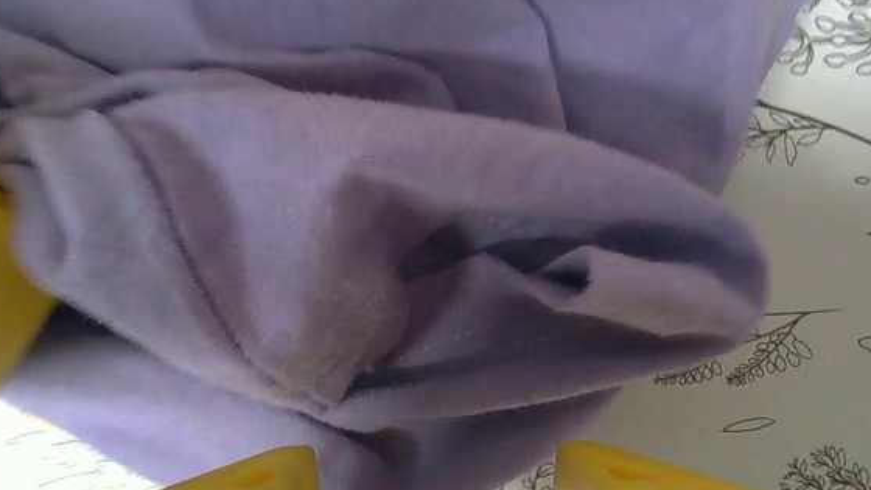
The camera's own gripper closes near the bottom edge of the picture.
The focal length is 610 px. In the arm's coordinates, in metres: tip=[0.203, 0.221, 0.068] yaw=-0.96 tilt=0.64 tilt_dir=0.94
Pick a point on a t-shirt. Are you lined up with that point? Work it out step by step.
T-shirt: pixel (394, 226)
Where the gripper would land if lowered vertically: (475, 436)
Offset right in the picture ~ -0.008 m
Offset up in the picture ~ 0.040 m
Picture right, in the arm's axes = (cos(yaw), sin(yaw)) = (cos(-0.96), sin(-0.96)) = (0.574, -0.819)
Picture up, in the arm's axes = (-sin(yaw), cos(yaw)) = (0.819, 0.574)
Move = offset right * picture right + offset up * picture up = -0.008 * (0.574, -0.819) + 0.040 * (0.819, 0.574) = (0.028, 0.030) m
Target = tip + move = (0.203, 0.221) + (0.028, 0.030) = (0.231, 0.251) m
Length of the move = sqrt(0.028**2 + 0.030**2) = 0.041 m
Lined up (within 0.02 m)? 0.041 >= 0.02, so no
